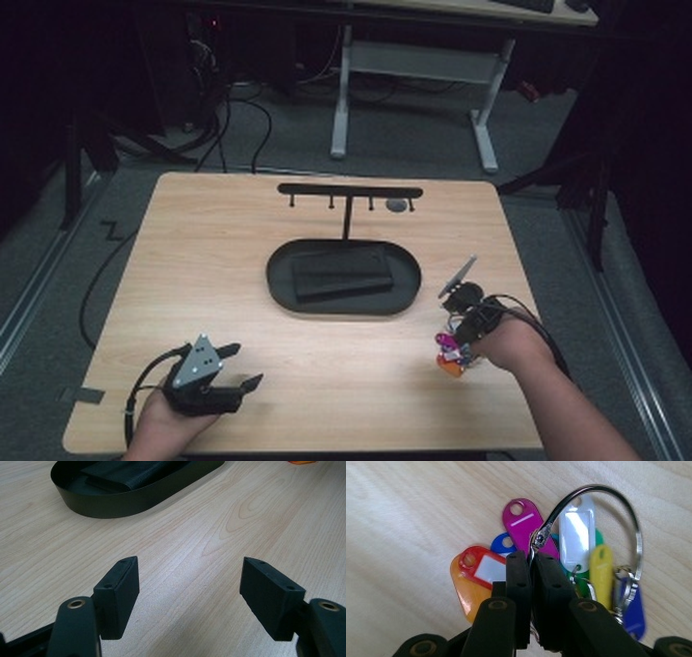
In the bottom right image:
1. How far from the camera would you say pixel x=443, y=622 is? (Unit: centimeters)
14.6 centimeters
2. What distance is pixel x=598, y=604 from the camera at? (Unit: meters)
0.075 meters
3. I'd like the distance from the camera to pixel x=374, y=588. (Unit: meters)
0.138 meters
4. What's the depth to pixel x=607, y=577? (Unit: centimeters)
13.7 centimeters
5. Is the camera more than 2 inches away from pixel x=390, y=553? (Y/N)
Y
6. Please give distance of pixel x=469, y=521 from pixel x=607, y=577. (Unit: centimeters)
8.9 centimeters
